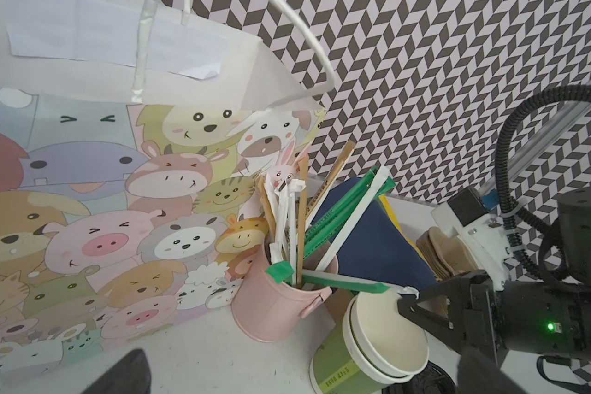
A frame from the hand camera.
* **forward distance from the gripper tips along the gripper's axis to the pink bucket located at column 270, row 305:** 7.1in
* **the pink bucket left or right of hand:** left
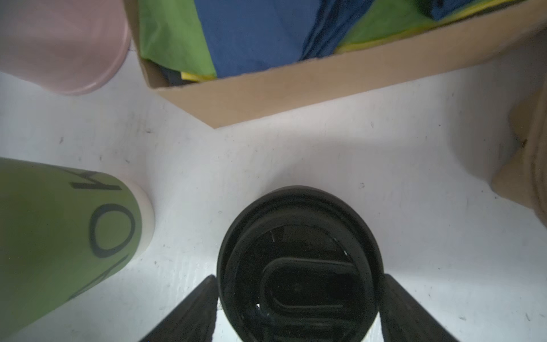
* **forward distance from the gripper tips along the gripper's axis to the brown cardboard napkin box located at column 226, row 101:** 1.9in
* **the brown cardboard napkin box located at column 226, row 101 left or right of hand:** left
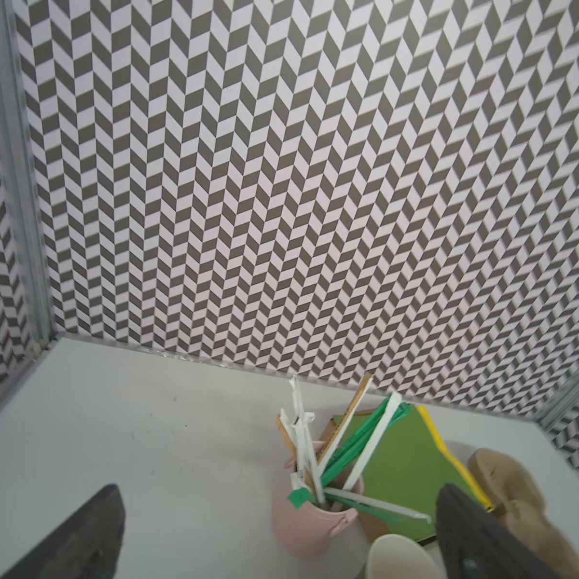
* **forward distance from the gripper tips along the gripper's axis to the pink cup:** 7.1in
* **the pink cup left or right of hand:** right
